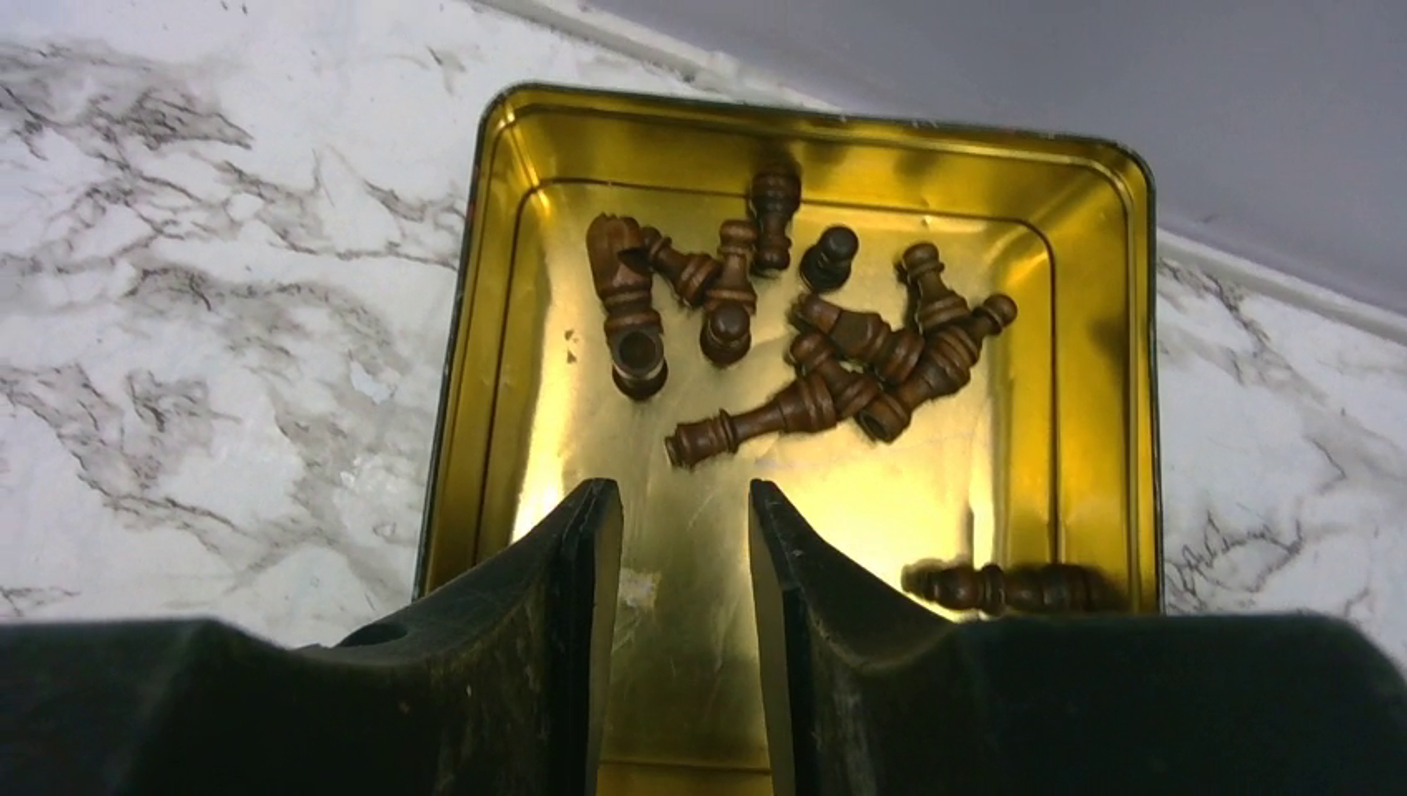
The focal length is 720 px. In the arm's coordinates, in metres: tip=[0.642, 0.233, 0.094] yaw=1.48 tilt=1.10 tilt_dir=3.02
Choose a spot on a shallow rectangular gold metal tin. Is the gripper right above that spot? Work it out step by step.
Shallow rectangular gold metal tin: pixel (1012, 481)
Where the gripper would land: (678, 515)
Gap right in the image ≈ 0.101 m
Gap up in the image ≈ 0.010 m
Image right, in the arm's axes = (cos(yaw), sin(yaw)) = (cos(1.48), sin(1.48)) = (0.091, 0.996)
Image up, in the arm's axes = (-sin(yaw), cos(yaw)) = (-0.996, 0.091)
Move = gap right × image right + gap up × image up = 0.101 × (0.091, 0.996) + 0.010 × (-0.996, 0.091) = (-0.001, 0.102) m
Goal = tip + move = (0.642, 0.233) + (-0.001, 0.102) = (0.641, 0.335) m
Length of the move = √((-0.001)² + 0.102²) = 0.102 m
Lined up (within 0.02 m)? 0.102 ≥ 0.02, so no
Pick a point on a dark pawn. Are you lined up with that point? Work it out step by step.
Dark pawn: pixel (828, 257)
Where the gripper would land: (678, 515)
Gap right in the image ≈ 0.041 m
Gap up in the image ≈ 0.070 m
Image right, in the arm's axes = (cos(yaw), sin(yaw)) = (cos(1.48), sin(1.48)) = (0.091, 0.996)
Image up, in the arm's axes = (-sin(yaw), cos(yaw)) = (-0.996, 0.091)
Move = gap right × image right + gap up × image up = 0.041 × (0.091, 0.996) + 0.070 × (-0.996, 0.091) = (-0.066, 0.047) m
Goal = tip + move = (0.642, 0.233) + (-0.066, 0.047) = (0.576, 0.280) m
Length of the move = √((-0.066)² + 0.047²) = 0.081 m
Lined up (within 0.02 m)? 0.081 ≥ 0.02, so no
